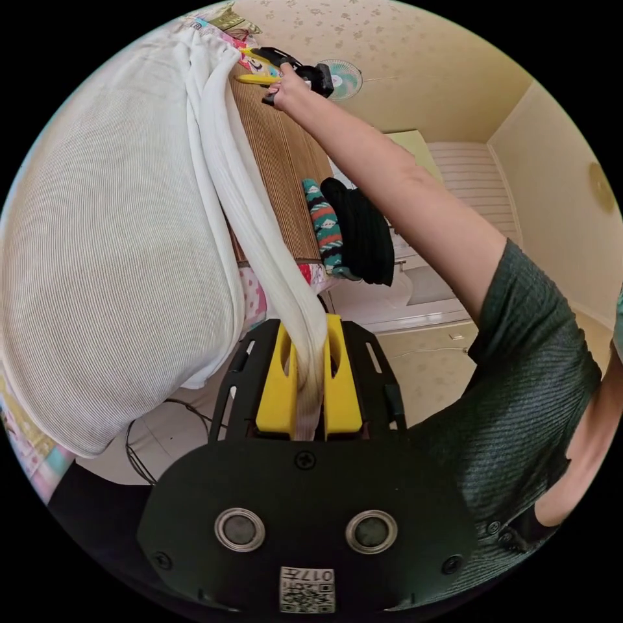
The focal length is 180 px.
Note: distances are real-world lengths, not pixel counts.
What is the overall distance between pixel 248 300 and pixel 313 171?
764 mm

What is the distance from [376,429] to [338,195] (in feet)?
2.307

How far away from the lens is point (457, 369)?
0.953m

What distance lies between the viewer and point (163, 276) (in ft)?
0.442

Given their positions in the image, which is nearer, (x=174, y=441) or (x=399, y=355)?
(x=174, y=441)

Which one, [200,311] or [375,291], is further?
[375,291]

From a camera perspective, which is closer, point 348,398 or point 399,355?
point 348,398

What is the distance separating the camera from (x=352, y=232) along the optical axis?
56.0 cm

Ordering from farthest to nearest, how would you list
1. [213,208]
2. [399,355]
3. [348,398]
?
1. [399,355]
2. [213,208]
3. [348,398]

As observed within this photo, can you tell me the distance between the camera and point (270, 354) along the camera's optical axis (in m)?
0.090

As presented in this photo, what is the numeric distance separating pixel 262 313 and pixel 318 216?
17.17 inches

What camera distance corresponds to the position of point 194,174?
6.28 inches

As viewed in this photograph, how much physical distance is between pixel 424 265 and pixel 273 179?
2288mm

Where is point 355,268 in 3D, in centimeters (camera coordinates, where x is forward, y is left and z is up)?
(60.5, -14.0, 17.1)

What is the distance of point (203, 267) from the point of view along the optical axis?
177mm

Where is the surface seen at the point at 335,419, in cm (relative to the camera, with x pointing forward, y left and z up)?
(6.4, -0.8, -3.9)

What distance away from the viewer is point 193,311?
16.8 cm

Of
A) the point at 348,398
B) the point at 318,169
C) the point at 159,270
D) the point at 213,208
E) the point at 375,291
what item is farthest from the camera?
the point at 375,291

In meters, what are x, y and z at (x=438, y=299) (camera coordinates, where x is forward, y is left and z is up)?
(2.172, -1.687, 0.258)

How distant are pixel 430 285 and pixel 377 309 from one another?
0.811 m

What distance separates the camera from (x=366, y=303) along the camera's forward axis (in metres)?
2.496

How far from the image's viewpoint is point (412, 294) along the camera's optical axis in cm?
226.2
